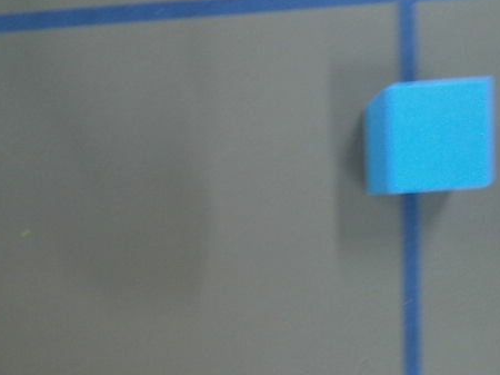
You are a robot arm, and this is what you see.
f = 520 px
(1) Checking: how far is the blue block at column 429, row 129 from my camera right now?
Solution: Roughly 0.241 m.
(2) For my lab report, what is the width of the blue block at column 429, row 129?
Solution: Roughly 0.065 m.
